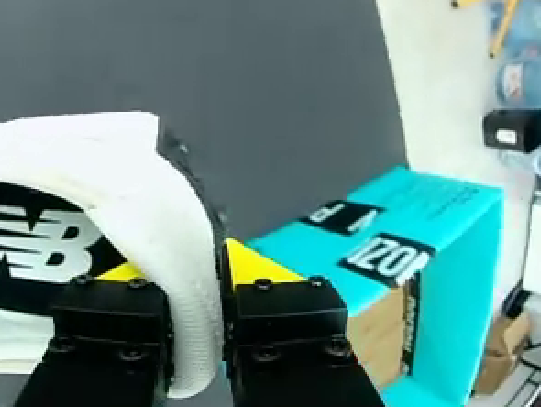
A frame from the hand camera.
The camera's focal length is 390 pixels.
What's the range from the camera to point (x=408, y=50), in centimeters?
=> About 146.2 centimeters
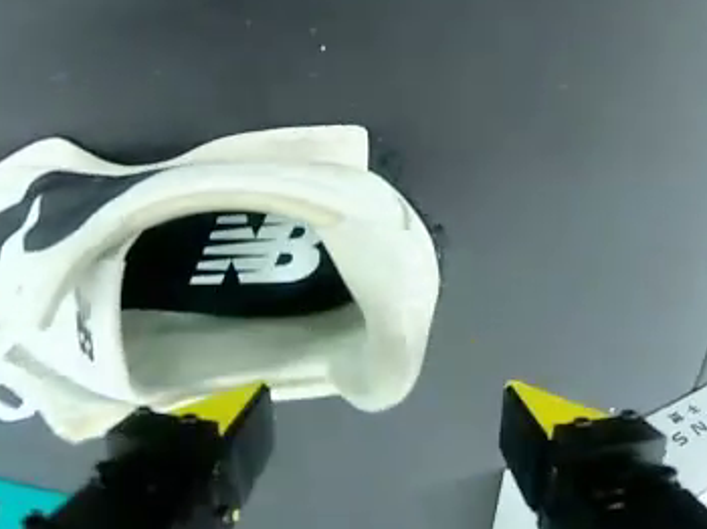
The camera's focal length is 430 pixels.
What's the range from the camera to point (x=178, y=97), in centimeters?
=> About 17.6 centimeters
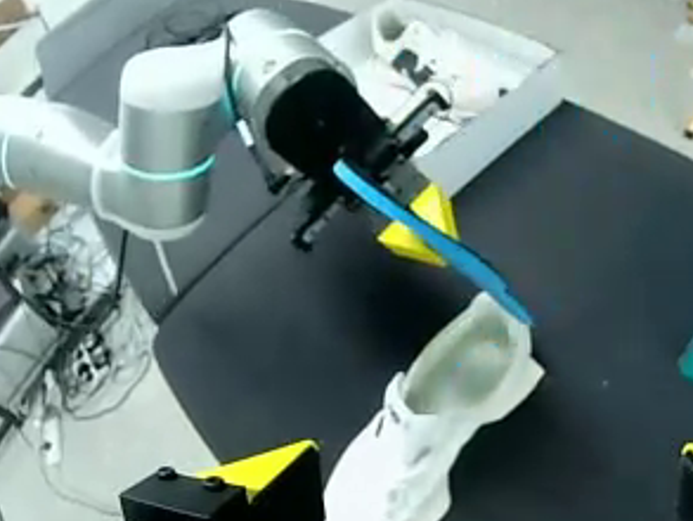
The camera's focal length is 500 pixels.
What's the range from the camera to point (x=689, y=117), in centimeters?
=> About 154.1 centimeters
